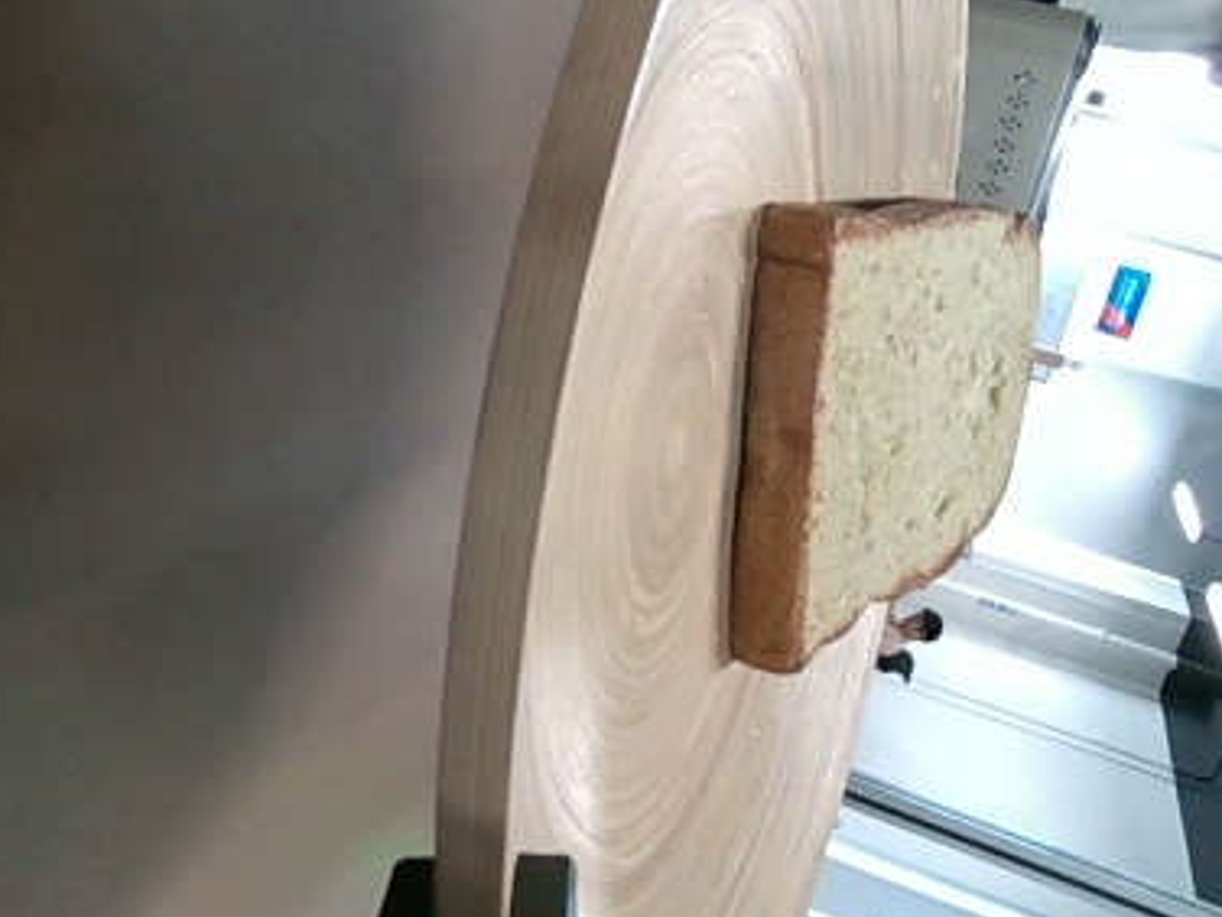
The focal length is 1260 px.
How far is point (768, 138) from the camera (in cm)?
24.1
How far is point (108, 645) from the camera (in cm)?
29.6
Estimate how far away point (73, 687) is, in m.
0.287
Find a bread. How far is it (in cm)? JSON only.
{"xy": [895, 310], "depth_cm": 26.5}
